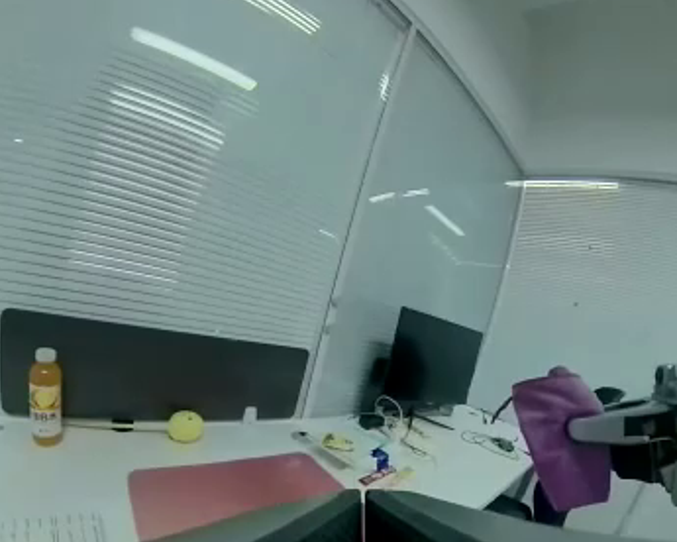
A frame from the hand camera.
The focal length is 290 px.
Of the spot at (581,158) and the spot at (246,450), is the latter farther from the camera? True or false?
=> false
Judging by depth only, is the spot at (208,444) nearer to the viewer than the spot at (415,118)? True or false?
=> true
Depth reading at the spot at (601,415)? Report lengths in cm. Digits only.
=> 20.3
